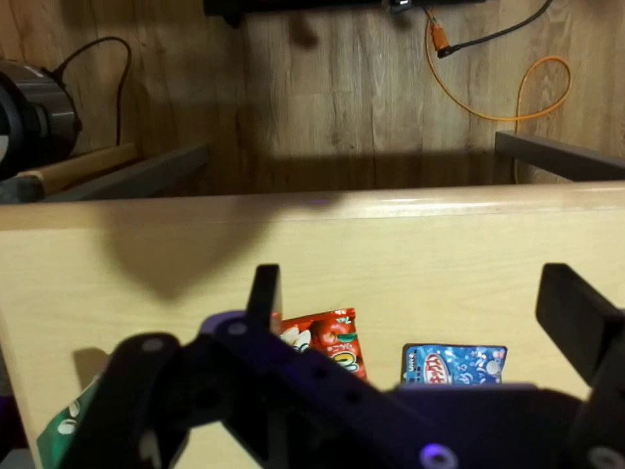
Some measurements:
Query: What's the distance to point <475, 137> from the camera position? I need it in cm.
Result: Maybe 120.5 cm.
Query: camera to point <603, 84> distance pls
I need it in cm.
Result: The depth is 115.0 cm.
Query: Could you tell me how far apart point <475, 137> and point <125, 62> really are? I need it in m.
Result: The distance is about 0.896 m.
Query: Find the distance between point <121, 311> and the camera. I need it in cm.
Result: It's roughly 56.4 cm from the lens.
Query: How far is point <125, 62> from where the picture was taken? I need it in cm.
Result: I'd say 120.0 cm.
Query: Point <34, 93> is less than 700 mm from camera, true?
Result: No.
